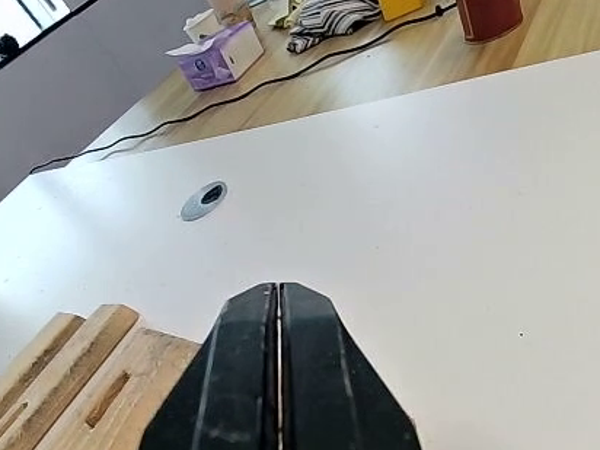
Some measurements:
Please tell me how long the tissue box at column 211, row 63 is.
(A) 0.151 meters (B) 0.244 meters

A

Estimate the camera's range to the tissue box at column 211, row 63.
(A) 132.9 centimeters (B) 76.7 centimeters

B

